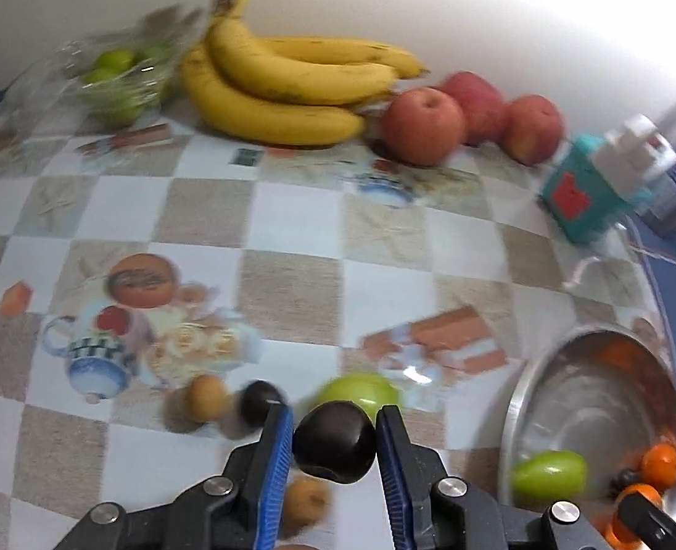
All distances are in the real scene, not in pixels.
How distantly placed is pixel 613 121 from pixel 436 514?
0.567 meters

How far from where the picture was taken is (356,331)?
234 millimetres

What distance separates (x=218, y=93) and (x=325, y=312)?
20.6cm

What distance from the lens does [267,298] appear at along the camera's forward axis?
0.235m

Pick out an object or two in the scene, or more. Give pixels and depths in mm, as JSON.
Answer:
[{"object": "desk", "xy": [299, 276], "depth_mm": 246}, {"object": "bananas", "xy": [287, 84], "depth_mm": 275}, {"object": "round dark plum", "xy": [334, 450], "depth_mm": 111}]

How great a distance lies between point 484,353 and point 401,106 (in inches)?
8.15

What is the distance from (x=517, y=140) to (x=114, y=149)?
0.394 m

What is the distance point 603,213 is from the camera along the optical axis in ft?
0.931

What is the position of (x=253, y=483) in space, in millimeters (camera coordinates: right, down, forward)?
(-18, 45, 72)

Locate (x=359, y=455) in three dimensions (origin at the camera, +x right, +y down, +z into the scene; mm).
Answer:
(7, 58, 112)

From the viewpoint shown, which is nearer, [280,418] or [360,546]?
[280,418]

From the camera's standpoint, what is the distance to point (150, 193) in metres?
0.260

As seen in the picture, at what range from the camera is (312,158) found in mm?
306

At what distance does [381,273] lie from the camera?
0.849 ft

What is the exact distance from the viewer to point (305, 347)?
0.223 metres

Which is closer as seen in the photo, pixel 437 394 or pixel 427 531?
pixel 427 531

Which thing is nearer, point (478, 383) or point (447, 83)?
point (478, 383)

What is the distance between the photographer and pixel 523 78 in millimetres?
372
